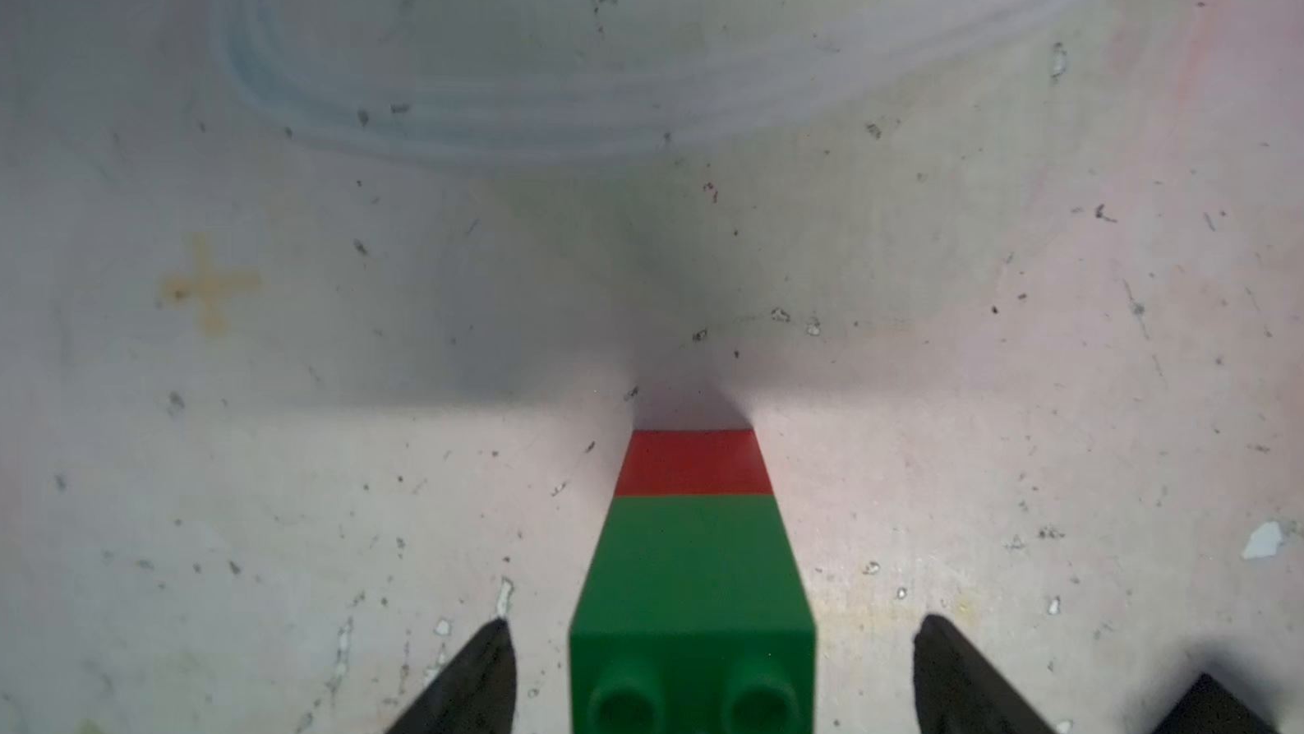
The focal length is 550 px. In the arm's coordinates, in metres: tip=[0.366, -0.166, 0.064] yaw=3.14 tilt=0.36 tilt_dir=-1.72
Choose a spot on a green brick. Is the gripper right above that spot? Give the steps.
Green brick: at (693, 597)
Going straight down, the gripper lands at: (714, 626)
Offset right in the image: about -0.003 m
Offset up in the image: about 0.016 m
Image right, in the arm's axes = (cos(yaw), sin(yaw)) = (cos(3.14), sin(3.14)) = (-1.000, 0.002)
Image up, in the arm's axes = (-sin(yaw), cos(yaw)) = (-0.002, -1.000)
Move = offset right * image right + offset up * image up = -0.003 * (-1.000, 0.002) + 0.016 * (-0.002, -1.000) = (0.003, -0.016) m
Target = tip + move = (0.366, -0.166) + (0.003, -0.016) = (0.369, -0.182) m
Distance to move = sqrt(0.003^2 + (-0.016)^2) = 0.016 m
Lined up (within 0.02 m)? 0.016 < 0.02, so yes
